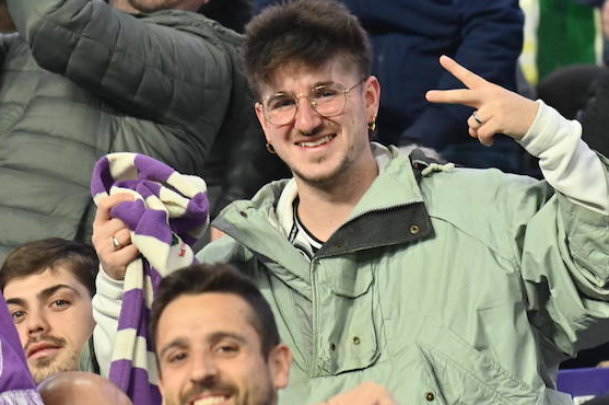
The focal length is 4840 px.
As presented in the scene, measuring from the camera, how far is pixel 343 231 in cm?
989

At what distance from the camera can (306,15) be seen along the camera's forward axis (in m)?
10.0

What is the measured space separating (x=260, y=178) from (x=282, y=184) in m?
2.47

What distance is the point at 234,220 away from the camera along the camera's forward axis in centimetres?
1003

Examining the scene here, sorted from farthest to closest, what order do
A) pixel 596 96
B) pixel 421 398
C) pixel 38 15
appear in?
pixel 596 96
pixel 38 15
pixel 421 398

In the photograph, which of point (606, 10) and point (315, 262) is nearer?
point (315, 262)

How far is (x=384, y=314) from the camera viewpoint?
32.3 feet

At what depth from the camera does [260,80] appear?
10.0 metres

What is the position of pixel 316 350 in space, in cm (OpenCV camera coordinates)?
(2, 30, 989)

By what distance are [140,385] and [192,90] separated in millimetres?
1713

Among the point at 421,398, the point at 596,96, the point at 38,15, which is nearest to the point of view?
the point at 421,398

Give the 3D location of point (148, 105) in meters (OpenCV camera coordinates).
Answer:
(-0.39, -0.24, 11.99)

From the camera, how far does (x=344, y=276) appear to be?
988 centimetres

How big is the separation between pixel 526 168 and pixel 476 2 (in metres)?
1.61

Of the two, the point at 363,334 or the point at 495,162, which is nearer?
the point at 363,334

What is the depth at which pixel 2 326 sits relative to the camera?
1047 centimetres

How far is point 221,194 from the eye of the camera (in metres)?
12.8

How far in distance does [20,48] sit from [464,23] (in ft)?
4.30

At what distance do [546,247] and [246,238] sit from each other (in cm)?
67

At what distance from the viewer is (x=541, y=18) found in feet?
53.5

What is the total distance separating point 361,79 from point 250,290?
1.08 meters

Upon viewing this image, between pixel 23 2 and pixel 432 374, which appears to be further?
pixel 23 2

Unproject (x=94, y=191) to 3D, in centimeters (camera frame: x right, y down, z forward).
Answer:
(-46, -3, 1066)
